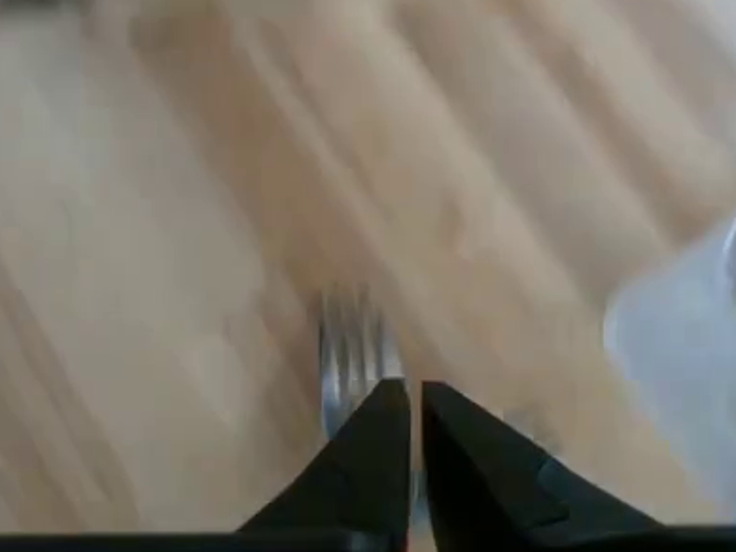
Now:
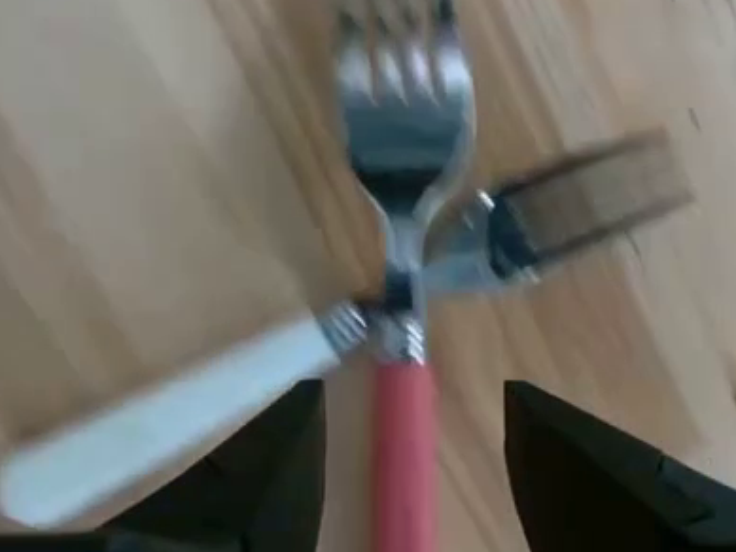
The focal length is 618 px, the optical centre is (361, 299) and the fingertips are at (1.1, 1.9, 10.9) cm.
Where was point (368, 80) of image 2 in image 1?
[337, 387]
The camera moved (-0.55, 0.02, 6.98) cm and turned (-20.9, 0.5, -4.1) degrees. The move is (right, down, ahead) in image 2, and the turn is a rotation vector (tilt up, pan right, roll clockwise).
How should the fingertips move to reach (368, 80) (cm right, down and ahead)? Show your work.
Same point in image 1: (337, 387)
Lens distortion: small
Corrected for the turn = (337, 387) rotated by (20.9, -0.5, 4.1) degrees = (333, 157)
Shift in y = 157 − 80 = 77 px
Pixels from centre = 157 − 299 = -142 px
Depth = (focal length × move down − pixels from centre × move ahead) / shift = (618 × 0.02 − (-142) × 6.98) / 77 = (12.36 − (-991.16)) / 77 = 1003.52 / 77 = 13.0 cm
Right of the camera = (x − centre x) × depth / focal length = (368 − 361) × 13.0 / 618 = 0.1 cm
Down from the camera = (y − centre y) × depth / focal length = (80 − 299) × 13.0 / 618 = -4.6 cm
From the fingertips = (right, down, depth) − fingertips = (0.1, -4.6, 13.0) − (1.1, 1.9, 10.9) = (-1.0, -6.5, 2.1) cm
If I closed now, would that point be between the fingertips? no
